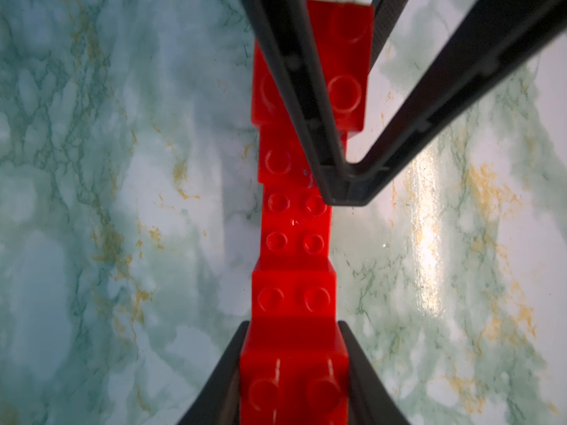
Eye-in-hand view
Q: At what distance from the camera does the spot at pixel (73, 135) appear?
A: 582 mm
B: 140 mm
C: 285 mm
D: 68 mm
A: B
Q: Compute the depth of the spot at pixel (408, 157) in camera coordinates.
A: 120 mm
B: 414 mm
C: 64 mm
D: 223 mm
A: C
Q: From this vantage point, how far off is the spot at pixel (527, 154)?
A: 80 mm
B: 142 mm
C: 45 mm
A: B
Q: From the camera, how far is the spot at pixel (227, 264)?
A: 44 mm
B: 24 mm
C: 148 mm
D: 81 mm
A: C
